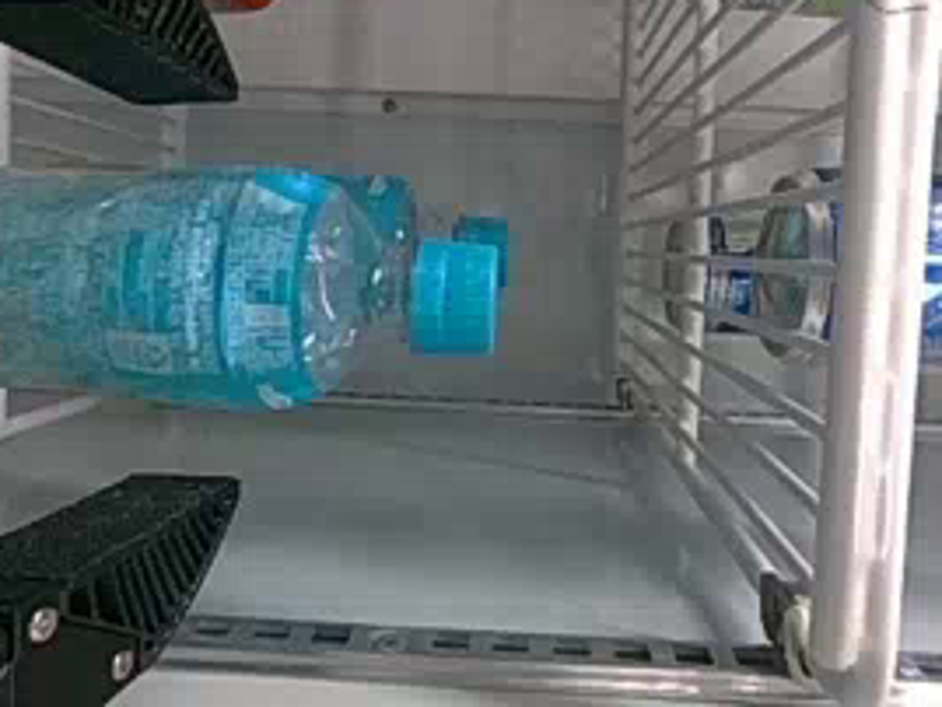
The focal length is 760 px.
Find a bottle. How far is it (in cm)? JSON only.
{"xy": [180, 288], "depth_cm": 17.5}
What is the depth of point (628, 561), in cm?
23.7
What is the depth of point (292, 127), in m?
0.470
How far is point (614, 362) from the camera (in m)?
0.467
